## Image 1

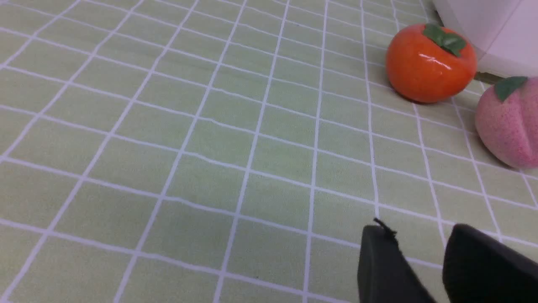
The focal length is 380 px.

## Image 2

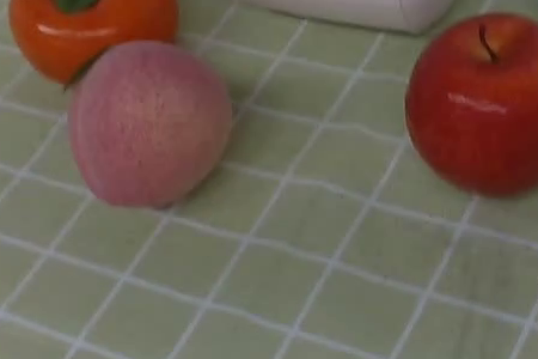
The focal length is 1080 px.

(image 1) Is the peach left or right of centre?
Right.
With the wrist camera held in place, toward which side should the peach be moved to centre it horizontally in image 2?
Right.
